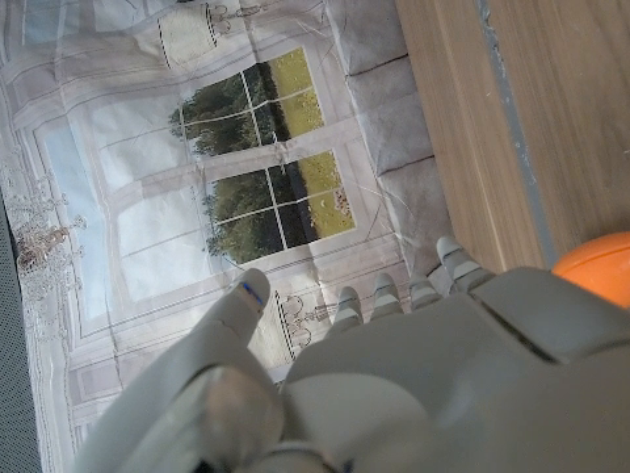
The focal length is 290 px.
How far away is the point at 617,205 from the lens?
15.5cm

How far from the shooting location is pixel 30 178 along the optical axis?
2.094 ft

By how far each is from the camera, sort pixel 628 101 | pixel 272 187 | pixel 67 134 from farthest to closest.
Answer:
pixel 67 134 → pixel 272 187 → pixel 628 101

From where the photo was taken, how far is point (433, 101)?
0.444 metres

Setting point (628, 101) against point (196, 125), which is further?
point (196, 125)

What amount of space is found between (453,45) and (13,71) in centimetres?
82.3

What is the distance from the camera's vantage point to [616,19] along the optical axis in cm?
13.4

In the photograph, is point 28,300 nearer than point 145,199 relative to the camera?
No

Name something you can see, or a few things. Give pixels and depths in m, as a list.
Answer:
- orange toy carrot (616, 264): 0.132 m

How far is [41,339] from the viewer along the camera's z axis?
2.023 feet

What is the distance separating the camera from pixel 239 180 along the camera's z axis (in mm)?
533

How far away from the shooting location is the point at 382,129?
52.1cm

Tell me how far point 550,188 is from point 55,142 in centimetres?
79.5

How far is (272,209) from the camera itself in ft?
1.698

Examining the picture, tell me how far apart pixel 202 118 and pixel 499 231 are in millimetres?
526

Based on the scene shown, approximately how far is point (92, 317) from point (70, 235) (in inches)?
6.20

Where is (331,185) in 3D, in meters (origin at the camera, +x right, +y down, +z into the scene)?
(0.031, -0.082, 0.522)

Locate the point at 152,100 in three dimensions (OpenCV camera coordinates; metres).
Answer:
(-0.301, -0.234, 0.589)
